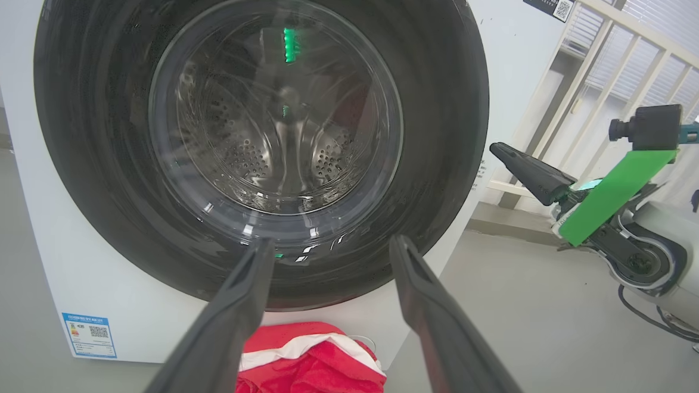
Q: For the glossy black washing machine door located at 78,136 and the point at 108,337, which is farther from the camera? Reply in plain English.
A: Probably the point at 108,337.
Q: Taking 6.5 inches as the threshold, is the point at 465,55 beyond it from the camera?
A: yes
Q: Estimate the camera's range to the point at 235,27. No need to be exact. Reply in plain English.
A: Around 12 inches.
